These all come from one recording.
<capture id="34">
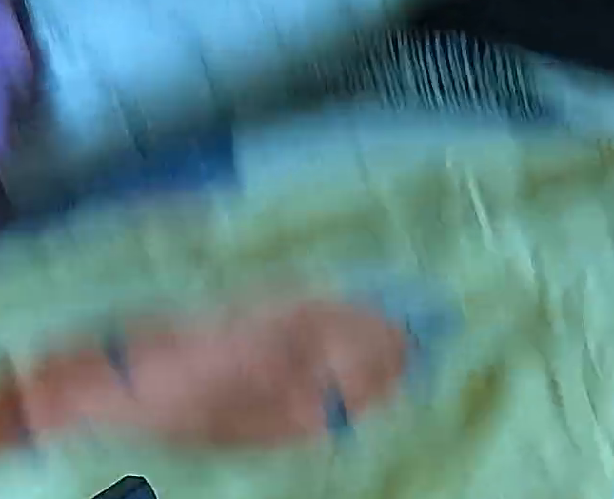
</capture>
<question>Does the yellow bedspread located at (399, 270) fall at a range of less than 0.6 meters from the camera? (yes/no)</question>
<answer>Yes</answer>
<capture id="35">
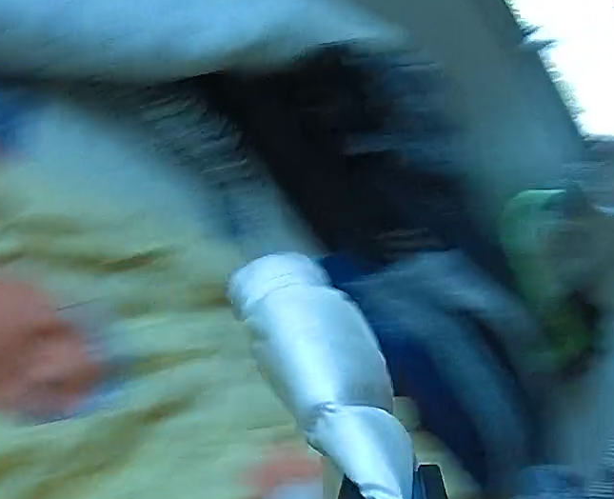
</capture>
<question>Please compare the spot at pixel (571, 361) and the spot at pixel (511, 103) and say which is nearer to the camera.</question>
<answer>The spot at pixel (511, 103) is nearer the lens.</answer>
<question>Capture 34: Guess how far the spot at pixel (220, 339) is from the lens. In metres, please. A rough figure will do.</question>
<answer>0.29 meters or so.</answer>
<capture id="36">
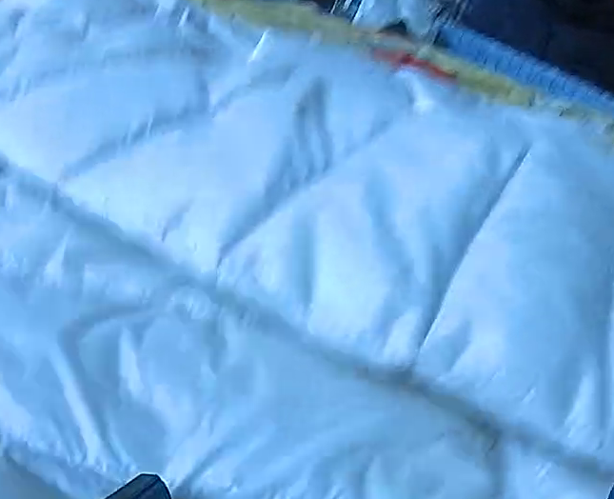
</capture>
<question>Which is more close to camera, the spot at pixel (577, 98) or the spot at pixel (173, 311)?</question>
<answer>The spot at pixel (173, 311), by the look of it.</answer>
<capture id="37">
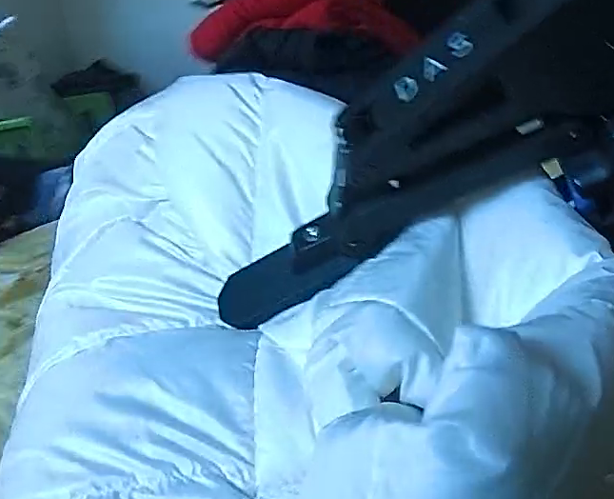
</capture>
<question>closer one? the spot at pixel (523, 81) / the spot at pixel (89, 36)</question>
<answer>The spot at pixel (523, 81), I think.</answer>
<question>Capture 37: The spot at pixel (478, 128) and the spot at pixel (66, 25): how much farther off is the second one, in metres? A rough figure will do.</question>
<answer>That's about 2.69 meters.</answer>
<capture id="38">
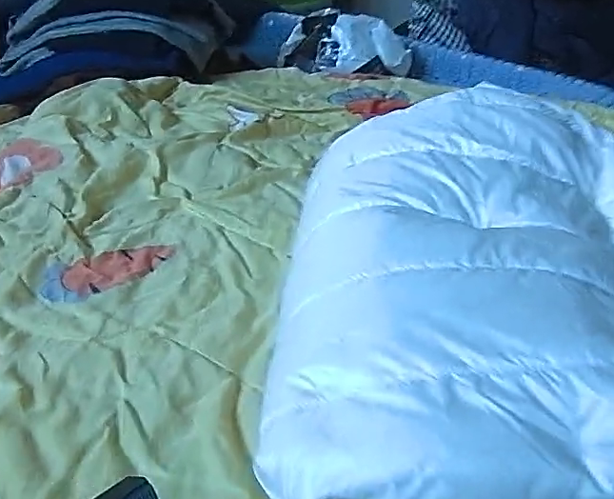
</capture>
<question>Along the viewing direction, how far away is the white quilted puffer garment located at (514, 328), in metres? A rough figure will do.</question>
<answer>Its depth is about 0.28 meters.</answer>
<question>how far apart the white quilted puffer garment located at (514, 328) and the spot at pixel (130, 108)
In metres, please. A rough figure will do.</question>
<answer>Somewhere around 0.51 meters.</answer>
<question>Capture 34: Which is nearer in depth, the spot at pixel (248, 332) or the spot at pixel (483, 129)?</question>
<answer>The spot at pixel (248, 332) is the nearer one.</answer>
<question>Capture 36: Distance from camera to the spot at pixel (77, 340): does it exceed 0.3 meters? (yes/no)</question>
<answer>No</answer>
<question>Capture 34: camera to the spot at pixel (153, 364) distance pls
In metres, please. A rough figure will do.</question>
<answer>That's 0.28 meters.</answer>
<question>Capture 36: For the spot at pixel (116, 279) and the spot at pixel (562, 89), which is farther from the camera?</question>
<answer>The spot at pixel (562, 89) is the farther one.</answer>
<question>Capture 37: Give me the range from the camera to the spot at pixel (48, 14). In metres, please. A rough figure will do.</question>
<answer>Around 2.75 meters.</answer>
